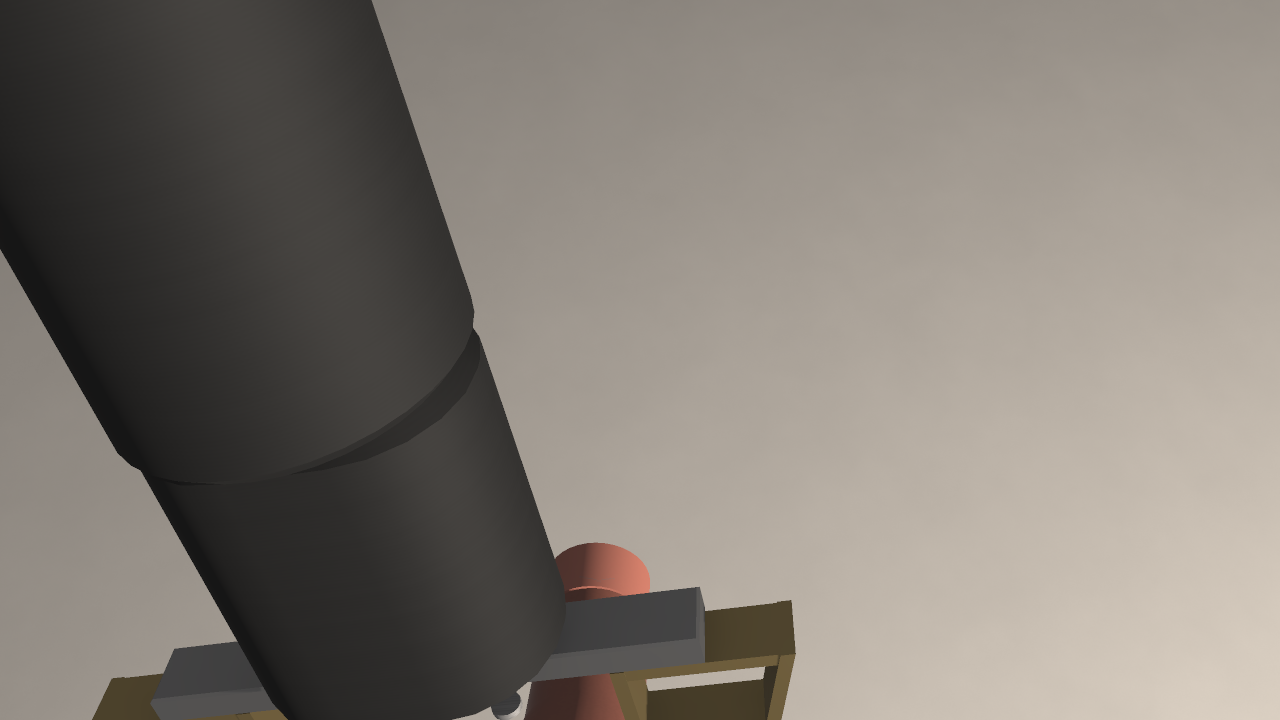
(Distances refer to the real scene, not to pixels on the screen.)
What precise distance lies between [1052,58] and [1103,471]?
34.1 centimetres

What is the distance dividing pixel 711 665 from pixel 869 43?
31.60 inches

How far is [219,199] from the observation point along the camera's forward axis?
0.14m

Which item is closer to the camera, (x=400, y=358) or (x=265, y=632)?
(x=400, y=358)

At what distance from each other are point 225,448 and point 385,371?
0.071 ft

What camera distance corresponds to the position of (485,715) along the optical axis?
26.68 inches

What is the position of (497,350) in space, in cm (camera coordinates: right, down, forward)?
(-9.0, -0.6, 79.9)

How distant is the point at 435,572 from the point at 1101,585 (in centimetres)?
61.7

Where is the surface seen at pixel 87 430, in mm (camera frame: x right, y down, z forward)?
(-334, 43, 768)

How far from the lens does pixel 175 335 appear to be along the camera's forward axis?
5.85 inches

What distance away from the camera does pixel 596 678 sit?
12.62 inches

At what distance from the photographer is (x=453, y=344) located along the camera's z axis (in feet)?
0.57

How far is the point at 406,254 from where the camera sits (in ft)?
0.53

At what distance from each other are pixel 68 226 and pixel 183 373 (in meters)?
0.02

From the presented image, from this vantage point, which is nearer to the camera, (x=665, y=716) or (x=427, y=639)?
(x=427, y=639)

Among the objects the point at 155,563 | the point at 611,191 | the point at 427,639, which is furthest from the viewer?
the point at 611,191

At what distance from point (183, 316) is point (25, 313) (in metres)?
0.75

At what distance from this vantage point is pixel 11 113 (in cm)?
13.3

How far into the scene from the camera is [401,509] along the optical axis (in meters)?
0.17

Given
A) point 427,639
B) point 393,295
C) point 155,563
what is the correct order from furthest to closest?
point 155,563, point 427,639, point 393,295

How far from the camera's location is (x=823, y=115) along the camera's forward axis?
0.91m

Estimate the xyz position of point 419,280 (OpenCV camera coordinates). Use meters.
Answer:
(-0.028, -0.010, 0.164)

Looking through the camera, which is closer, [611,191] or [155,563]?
[155,563]
